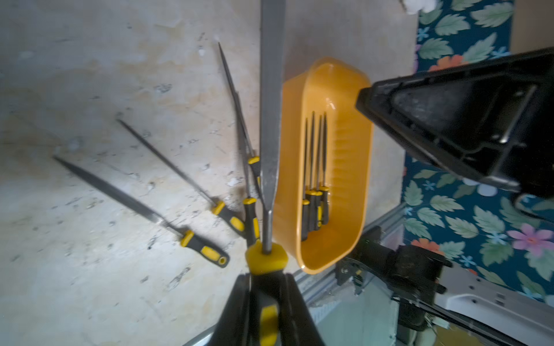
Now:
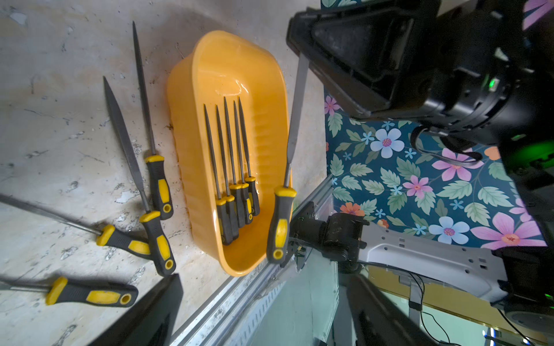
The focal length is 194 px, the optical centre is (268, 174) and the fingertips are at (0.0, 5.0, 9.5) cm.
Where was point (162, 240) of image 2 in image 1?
[256, 221]
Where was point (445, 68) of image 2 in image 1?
out of view
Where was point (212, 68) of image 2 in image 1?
[312, 88]
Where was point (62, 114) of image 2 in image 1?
[210, 115]
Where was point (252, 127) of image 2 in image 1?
[332, 140]
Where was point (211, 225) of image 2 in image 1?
[294, 219]
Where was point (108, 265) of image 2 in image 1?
[213, 232]
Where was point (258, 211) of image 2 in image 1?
[327, 221]
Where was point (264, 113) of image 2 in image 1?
[346, 129]
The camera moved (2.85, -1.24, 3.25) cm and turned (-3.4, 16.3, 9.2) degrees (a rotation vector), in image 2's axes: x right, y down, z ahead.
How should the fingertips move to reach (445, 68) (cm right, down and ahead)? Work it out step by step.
Match in image 1: out of view, so can't triangulate
Depth ≈ 9.5 cm
Right of the camera ≈ 8.8 cm
Down from the camera ≈ -4.9 cm
From the fingertips = (right, down, depth) - fingertips = (8.8, -4.9, 9.5) - (0.0, 5.0, 9.5) = (8.8, -9.9, 0.0) cm
Would closing now pinch that exact spot? no
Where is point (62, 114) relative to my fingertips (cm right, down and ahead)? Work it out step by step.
Match in image 1: (210, 115)
Lens distortion: small
Corrected for the turn = (210, 115) rotated by (3.4, -16.3, -9.2) degrees = (128, 109)
Shift in x = 128 - 62 = 66 px
Pixels from centre = 128 - 268 = -140 px
Depth = (focal length * move right - pixels from centre * move ahead) / shift = (194 * 2.85 - (-140) * 3.25) / 66 = (552.9 - (-455)) / 66 = 1007.9 / 66 = 15.3 cm
Right of the camera ≈ -16.3 cm
Down from the camera ≈ -4.5 cm
From the fingertips = (right, down, depth) - fingertips = (-16.3, -4.5, 15.3) - (0.0, 5.0, 9.5) = (-16.3, -9.5, 5.8) cm
Would closing now pinch that exact spot? no
